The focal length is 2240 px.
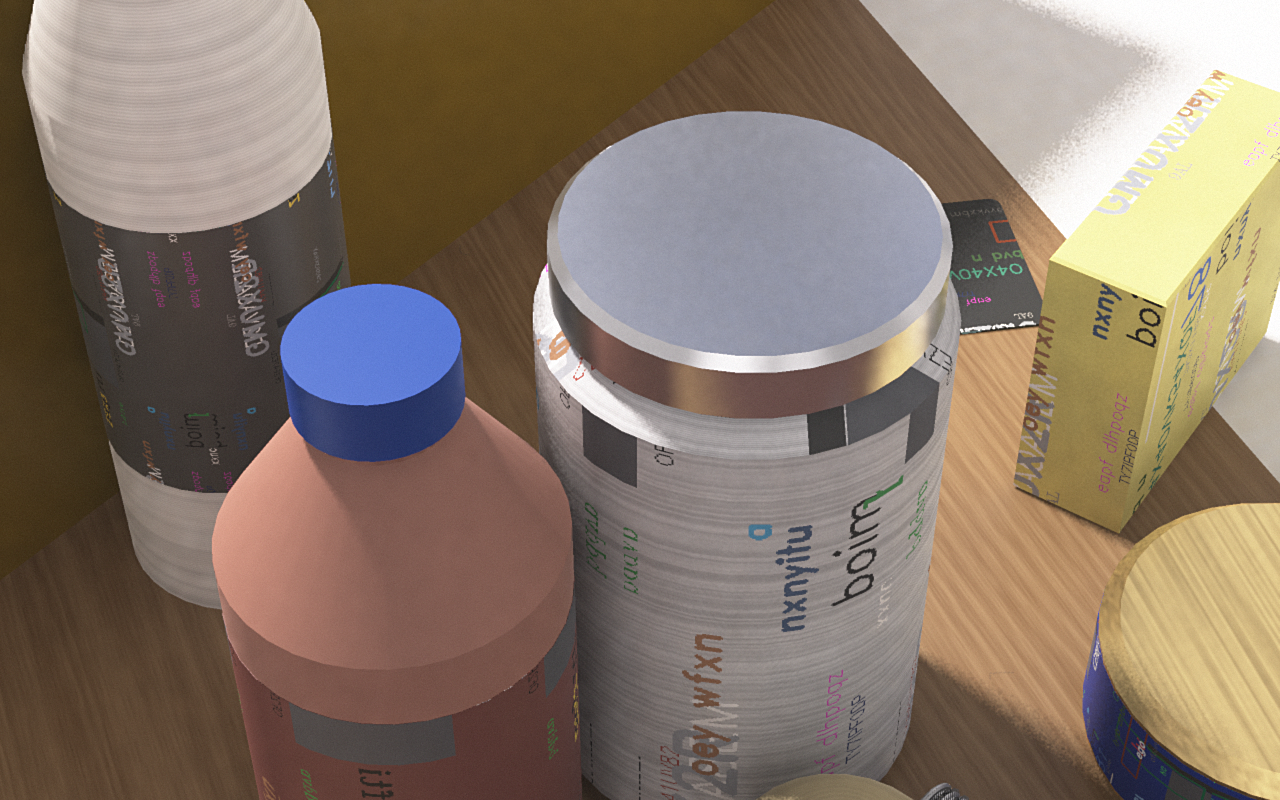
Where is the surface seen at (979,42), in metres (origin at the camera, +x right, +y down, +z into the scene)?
(0.106, -0.111, 0.698)

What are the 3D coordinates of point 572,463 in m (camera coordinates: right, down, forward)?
(-0.013, 0.012, 0.420)

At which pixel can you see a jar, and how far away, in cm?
(746,448), 39.6 cm

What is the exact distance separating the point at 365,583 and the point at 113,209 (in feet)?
0.373

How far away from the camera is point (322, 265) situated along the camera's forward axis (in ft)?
1.566

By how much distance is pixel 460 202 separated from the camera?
62.1 centimetres

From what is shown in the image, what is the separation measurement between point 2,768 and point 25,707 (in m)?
0.017

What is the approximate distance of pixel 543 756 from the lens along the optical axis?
42.1 cm

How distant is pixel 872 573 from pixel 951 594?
10.8cm

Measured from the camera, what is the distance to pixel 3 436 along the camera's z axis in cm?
51.5

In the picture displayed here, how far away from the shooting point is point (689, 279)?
400mm

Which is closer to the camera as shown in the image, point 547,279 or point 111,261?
point 547,279

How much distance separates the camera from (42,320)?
1.667ft

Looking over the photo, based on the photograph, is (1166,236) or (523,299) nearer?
(1166,236)

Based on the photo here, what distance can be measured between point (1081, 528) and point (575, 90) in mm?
199

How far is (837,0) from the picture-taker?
0.713 m

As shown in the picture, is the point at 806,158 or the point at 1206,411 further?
the point at 1206,411

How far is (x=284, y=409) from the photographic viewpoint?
19.30 inches
